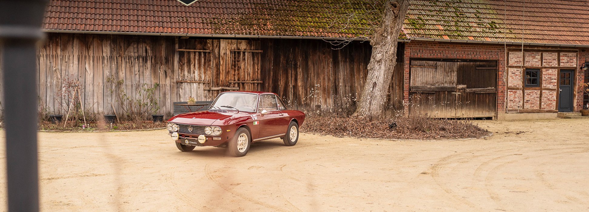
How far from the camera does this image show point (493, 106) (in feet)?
65.5

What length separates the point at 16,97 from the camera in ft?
3.49

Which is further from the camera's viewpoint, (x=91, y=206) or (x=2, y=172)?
(x=2, y=172)

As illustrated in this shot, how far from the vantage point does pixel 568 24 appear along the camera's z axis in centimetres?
2136

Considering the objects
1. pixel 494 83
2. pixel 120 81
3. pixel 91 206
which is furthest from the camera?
pixel 494 83

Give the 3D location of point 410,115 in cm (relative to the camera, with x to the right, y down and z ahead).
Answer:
(373, 32, 1590)

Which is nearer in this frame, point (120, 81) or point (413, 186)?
point (413, 186)

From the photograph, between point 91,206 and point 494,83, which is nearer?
point 91,206

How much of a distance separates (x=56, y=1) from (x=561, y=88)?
20.0 metres

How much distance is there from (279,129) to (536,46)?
14284 millimetres

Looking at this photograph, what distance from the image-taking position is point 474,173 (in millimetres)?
8023

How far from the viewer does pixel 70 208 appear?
5547 millimetres

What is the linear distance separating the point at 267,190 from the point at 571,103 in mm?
19254

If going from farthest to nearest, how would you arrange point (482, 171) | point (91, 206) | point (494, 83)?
point (494, 83) → point (482, 171) → point (91, 206)

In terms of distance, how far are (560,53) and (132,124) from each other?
17.2 metres

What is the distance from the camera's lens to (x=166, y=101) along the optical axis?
55.2 ft

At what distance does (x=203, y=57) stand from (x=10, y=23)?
53.2 ft

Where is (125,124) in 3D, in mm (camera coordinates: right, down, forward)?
(-5176, 582, 15180)

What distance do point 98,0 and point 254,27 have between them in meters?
5.43

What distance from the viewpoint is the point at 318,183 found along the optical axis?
7102 millimetres

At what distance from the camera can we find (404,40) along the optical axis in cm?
1781

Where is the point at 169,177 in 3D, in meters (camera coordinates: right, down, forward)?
(-1.87, 1.07, 7.42)

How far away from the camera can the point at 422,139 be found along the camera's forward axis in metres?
12.9
